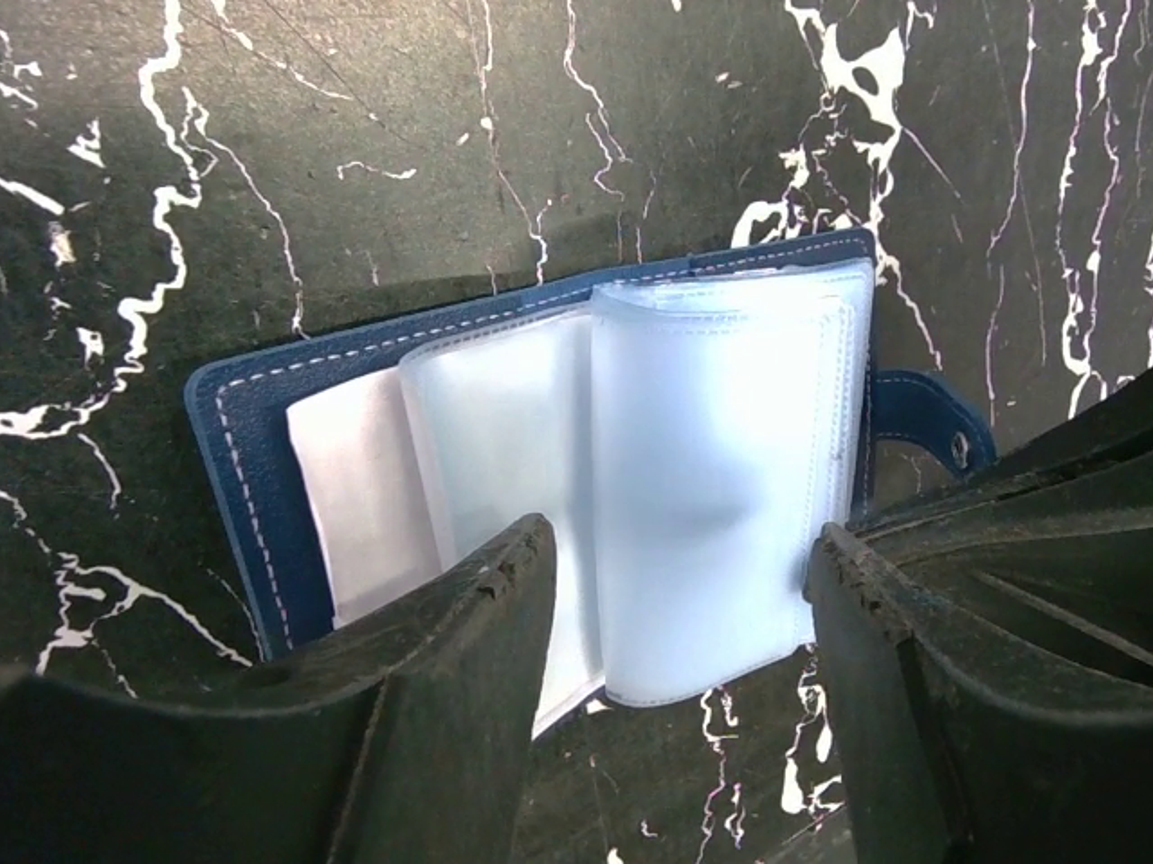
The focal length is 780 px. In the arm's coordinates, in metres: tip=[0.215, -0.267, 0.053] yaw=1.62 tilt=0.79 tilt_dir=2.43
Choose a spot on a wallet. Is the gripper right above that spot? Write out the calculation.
Wallet: at (656, 404)
Spot straight below the gripper: (632, 501)
Error right in the image ~ 0.004 m
Error up in the image ~ 0.021 m
Image right, in the arm's axes = (cos(yaw), sin(yaw)) = (cos(1.62), sin(1.62)) = (-0.049, 0.999)
Image up, in the arm's axes = (-sin(yaw), cos(yaw)) = (-0.999, -0.049)
Move = error right * image right + error up * image up = 0.004 * (-0.049, 0.999) + 0.021 * (-0.999, -0.049) = (-0.021, 0.003) m
Target = tip + move = (0.215, -0.267) + (-0.021, 0.003) = (0.194, -0.264) m
Distance to move = sqrt((-0.021)**2 + 0.003**2) = 0.021 m
Lined up (within 0.02 m)? 0.021 >= 0.02, so no
